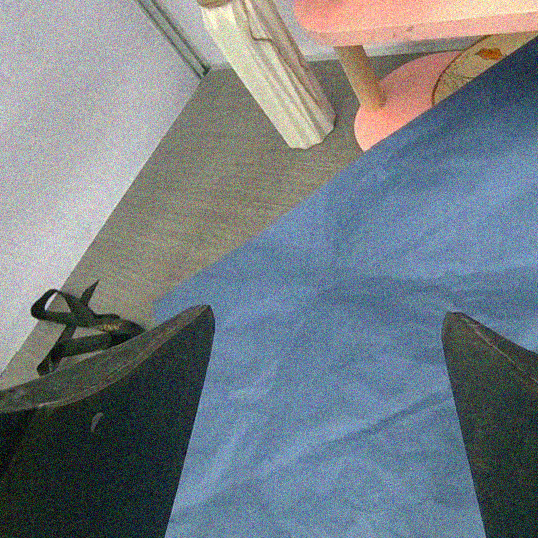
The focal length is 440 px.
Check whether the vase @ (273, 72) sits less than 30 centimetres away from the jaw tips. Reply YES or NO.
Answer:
NO
